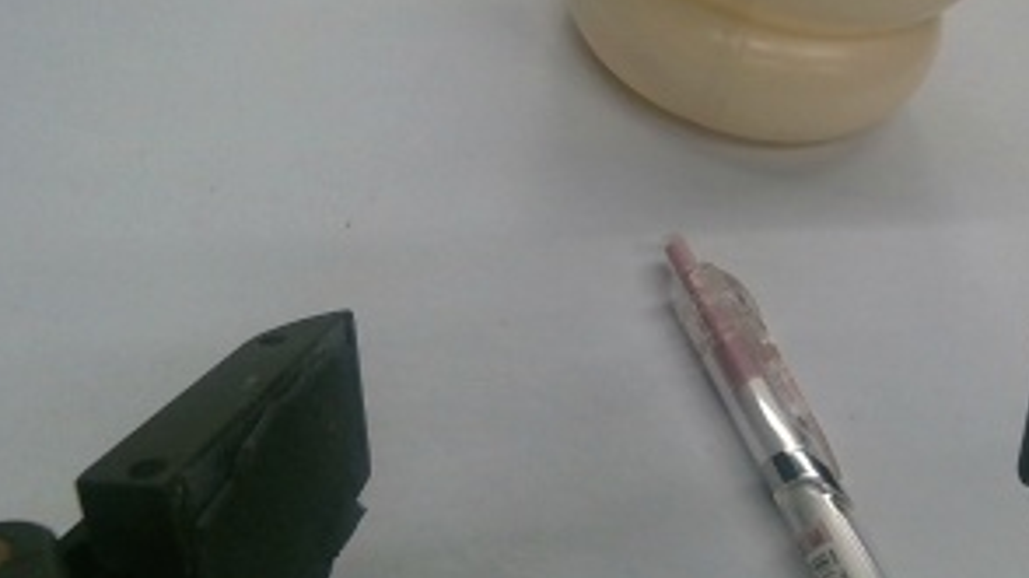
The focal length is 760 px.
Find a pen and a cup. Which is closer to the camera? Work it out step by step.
Pen: at (792, 457), depth: about 13.2 cm
Cup: at (775, 22), depth: about 16.3 cm
Depths: 13.2 < 16.3
Closer to the camera: pen
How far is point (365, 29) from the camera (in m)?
0.20
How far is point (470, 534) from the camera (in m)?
0.13
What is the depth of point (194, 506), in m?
0.06
